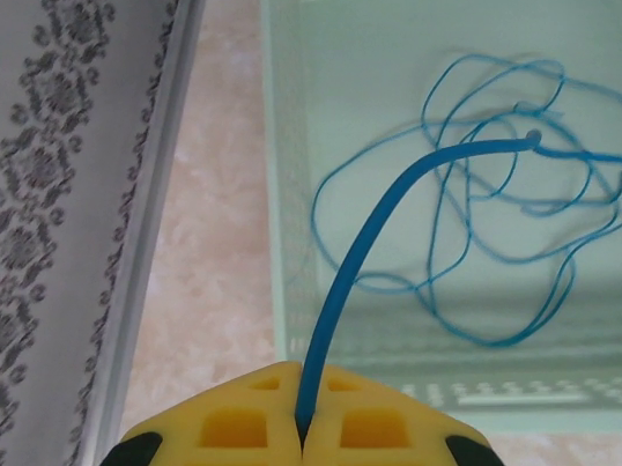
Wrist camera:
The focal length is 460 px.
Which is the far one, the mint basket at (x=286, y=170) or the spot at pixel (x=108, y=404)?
The spot at pixel (x=108, y=404)

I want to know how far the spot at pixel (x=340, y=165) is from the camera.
34.4 cm

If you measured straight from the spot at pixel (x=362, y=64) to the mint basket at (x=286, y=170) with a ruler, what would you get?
12.5 cm

